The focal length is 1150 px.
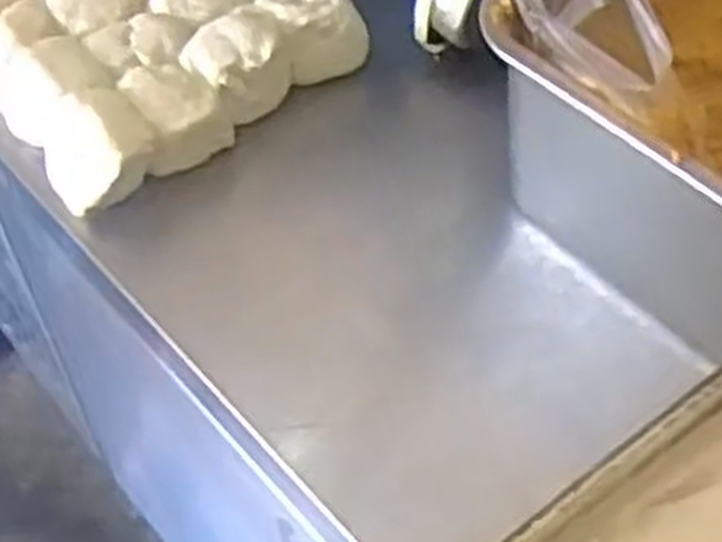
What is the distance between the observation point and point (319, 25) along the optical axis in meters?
0.80

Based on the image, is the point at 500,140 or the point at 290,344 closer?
the point at 290,344

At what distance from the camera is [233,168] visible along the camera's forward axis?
0.80m

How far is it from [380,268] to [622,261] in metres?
0.15

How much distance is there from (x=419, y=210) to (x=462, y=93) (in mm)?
110

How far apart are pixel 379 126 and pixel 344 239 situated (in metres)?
0.11

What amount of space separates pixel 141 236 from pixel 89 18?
15.8 centimetres

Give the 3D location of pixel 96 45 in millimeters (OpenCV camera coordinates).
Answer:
(-179, -153, 782)

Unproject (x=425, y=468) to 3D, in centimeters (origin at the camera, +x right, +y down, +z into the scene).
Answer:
(3.7, 11.2, 65.5)

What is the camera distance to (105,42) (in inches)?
30.78

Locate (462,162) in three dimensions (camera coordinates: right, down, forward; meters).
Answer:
(0.069, -0.074, 0.792)

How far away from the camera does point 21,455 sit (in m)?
1.58

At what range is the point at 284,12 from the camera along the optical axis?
0.80 m

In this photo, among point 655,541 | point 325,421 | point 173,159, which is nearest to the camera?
point 655,541

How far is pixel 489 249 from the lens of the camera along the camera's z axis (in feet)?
2.43

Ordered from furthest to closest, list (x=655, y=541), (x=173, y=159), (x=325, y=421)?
1. (x=173, y=159)
2. (x=325, y=421)
3. (x=655, y=541)

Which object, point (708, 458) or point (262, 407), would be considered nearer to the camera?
point (708, 458)

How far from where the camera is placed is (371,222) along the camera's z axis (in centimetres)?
76.5

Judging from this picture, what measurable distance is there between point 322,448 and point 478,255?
0.17 metres

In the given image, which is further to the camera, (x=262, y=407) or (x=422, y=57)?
(x=422, y=57)

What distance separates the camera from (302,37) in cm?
80.0

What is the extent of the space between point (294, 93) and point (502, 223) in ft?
0.60

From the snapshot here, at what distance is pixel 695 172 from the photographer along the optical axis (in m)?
0.56
